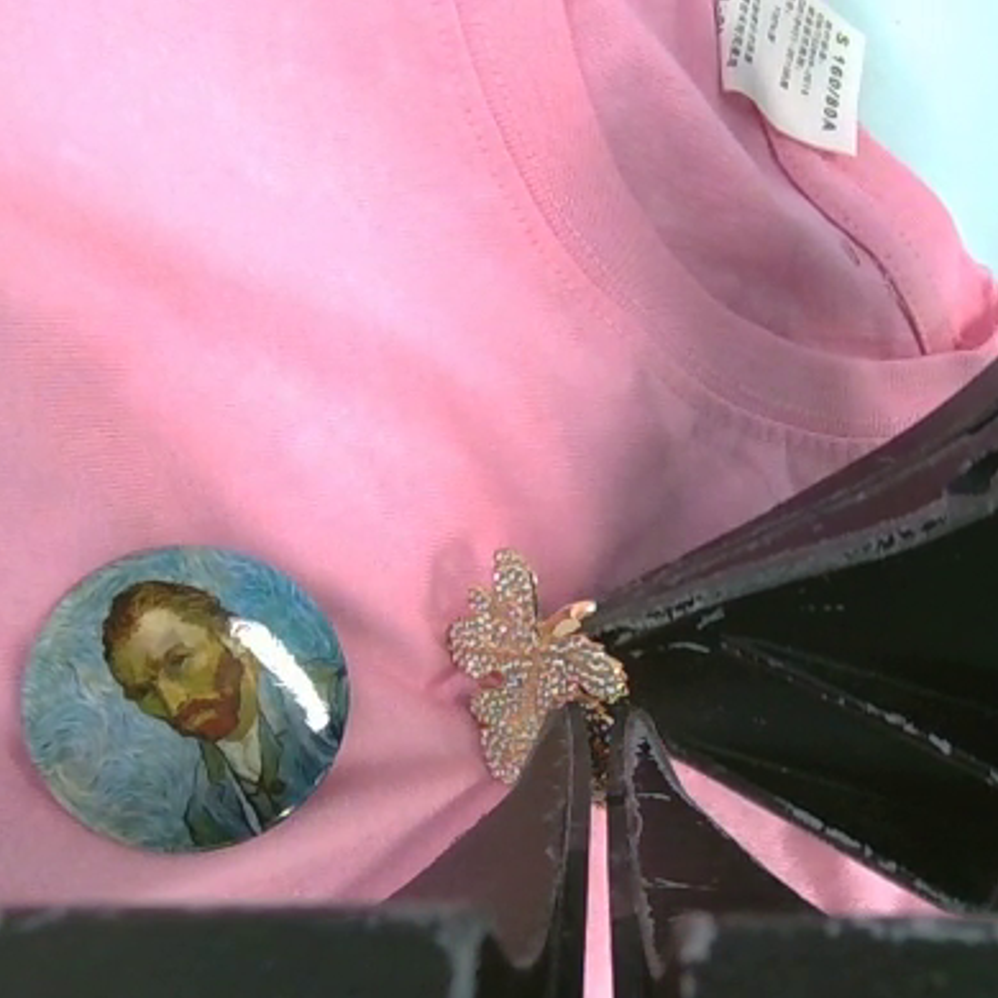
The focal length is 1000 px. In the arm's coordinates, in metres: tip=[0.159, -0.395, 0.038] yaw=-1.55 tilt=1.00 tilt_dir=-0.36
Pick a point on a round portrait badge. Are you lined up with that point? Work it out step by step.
Round portrait badge: at (185, 676)
Spot straight below the gripper: (525, 724)
Gap right in the image ≈ -0.055 m
Gap up in the image ≈ 0.010 m
Image right, in the arm's axes = (cos(yaw), sin(yaw)) = (cos(-1.55), sin(-1.55)) = (0.021, -1.000)
Image up, in the arm's axes = (-sin(yaw), cos(yaw)) = (1.000, 0.021)
Move = gap right × image right + gap up × image up = -0.055 × (0.021, -1.000) + 0.010 × (1.000, 0.021) = (0.009, 0.055) m
Target = tip + move = (0.159, -0.395) + (0.009, 0.055) = (0.168, -0.340) m
Length of the move = √(0.009² + 0.055²) = 0.056 m
Lined up (within 0.02 m)? 0.056 ≥ 0.02, so no
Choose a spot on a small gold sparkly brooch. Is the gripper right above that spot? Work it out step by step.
Small gold sparkly brooch: at (533, 664)
Spot straight below the gripper: (525, 724)
Gap right in the image ≈ -0.003 m
Gap up in the image ≈ 0.011 m
Image right, in the arm's axes = (cos(yaw), sin(yaw)) = (cos(-1.55), sin(-1.55)) = (0.021, -1.000)
Image up, in the arm's axes = (-sin(yaw), cos(yaw)) = (1.000, 0.021)
Move = gap right × image right + gap up × image up = -0.003 × (0.021, -1.000) + 0.011 × (1.000, 0.021) = (0.011, 0.003) m
Target = tip + move = (0.159, -0.395) + (0.011, 0.003) = (0.170, -0.392) m
Length of the move = √(0.011² + 0.003²) = 0.011 m
Lined up (within 0.02 m)? 0.011 < 0.02, so yes
